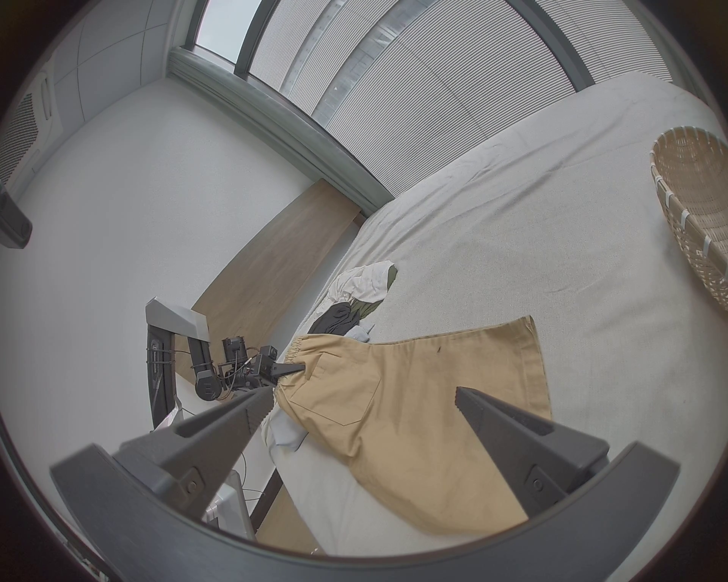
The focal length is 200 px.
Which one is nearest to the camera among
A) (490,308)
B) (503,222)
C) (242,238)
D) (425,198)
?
(490,308)

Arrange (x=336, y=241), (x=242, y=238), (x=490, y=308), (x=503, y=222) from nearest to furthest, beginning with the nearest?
(x=490, y=308)
(x=503, y=222)
(x=242, y=238)
(x=336, y=241)

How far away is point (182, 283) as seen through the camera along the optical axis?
0.762m

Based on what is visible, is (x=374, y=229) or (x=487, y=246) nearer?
(x=487, y=246)

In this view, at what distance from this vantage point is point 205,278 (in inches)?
32.82

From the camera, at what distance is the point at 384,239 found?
2.689ft

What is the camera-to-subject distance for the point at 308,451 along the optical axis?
0.337m

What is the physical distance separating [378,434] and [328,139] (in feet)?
4.930

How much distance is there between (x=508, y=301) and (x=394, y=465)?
0.898 ft

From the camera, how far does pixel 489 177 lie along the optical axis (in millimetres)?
473

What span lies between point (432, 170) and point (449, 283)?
1061 mm

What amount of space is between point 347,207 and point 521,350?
142.0 cm

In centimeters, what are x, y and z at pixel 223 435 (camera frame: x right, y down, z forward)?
(-4.8, 4.9, 4.9)

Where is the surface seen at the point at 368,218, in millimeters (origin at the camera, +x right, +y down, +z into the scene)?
(40, -543, 1393)

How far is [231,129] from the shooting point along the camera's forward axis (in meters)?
1.022

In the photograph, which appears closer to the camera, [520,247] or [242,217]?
[520,247]

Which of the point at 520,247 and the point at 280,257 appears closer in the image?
the point at 520,247

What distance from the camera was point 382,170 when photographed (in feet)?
4.013

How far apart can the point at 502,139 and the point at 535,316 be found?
0.854 meters

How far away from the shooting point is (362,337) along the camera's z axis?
461 millimetres

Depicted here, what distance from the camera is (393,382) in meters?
0.317

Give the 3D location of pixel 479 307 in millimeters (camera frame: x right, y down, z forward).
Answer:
(179, 24, 275)

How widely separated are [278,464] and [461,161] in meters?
1.329
